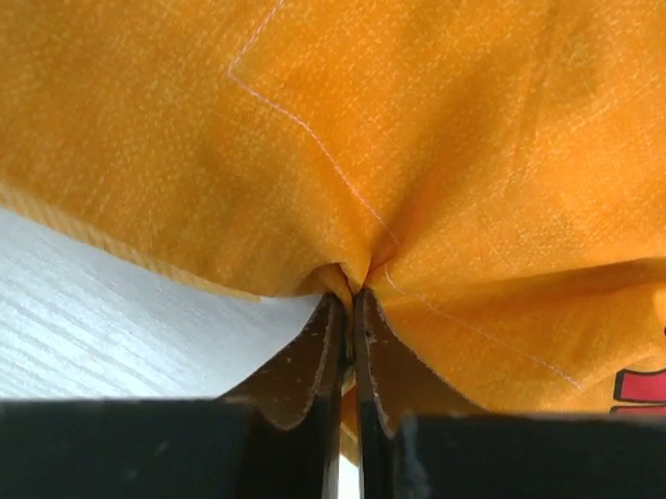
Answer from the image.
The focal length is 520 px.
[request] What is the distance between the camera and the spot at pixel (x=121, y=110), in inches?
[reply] 4 inches
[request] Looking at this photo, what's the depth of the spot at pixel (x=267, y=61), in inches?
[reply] 4 inches
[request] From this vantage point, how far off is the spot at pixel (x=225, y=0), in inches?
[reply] 4 inches
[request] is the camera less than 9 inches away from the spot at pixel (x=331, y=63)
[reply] Yes
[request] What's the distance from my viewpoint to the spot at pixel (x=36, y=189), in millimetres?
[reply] 116 millimetres
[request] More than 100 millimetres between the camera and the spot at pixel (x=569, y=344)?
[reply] Yes
